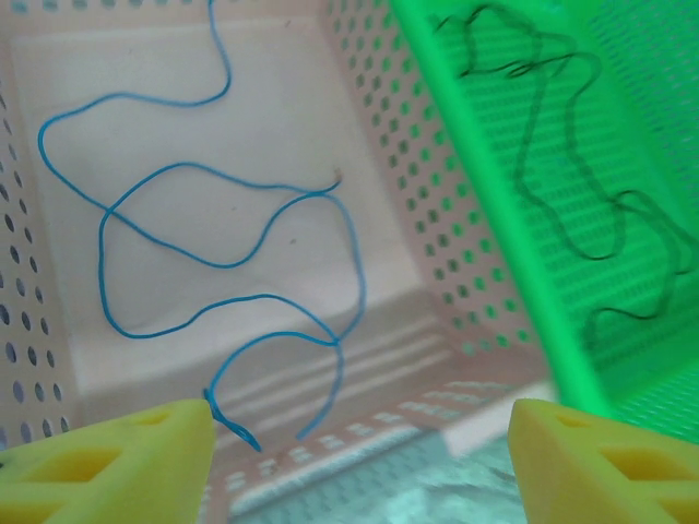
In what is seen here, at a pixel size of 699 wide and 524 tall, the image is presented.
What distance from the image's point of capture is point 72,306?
0.21m

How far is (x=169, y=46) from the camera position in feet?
0.88

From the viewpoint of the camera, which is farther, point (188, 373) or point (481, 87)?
point (481, 87)

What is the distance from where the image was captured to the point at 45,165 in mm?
226

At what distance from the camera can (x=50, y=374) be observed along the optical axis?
181 mm

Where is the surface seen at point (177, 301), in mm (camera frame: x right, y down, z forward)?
(-94, 21, 225)

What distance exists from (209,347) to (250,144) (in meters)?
0.12

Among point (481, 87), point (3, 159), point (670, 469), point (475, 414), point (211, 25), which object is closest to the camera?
point (670, 469)

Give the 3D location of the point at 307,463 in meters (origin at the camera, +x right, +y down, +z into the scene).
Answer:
(-0.018, 0.076, 0.162)

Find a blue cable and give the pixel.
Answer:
(218, 264)

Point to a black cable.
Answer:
(522,152)

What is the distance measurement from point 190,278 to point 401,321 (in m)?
0.12

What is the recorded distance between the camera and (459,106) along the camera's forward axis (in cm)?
18.7

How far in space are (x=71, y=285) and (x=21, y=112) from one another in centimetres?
10.1

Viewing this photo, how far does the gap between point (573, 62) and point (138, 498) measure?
0.41m

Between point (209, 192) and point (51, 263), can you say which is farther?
point (209, 192)

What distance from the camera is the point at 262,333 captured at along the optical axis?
0.23 m

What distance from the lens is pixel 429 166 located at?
0.23 m

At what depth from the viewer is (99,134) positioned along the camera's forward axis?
0.788ft
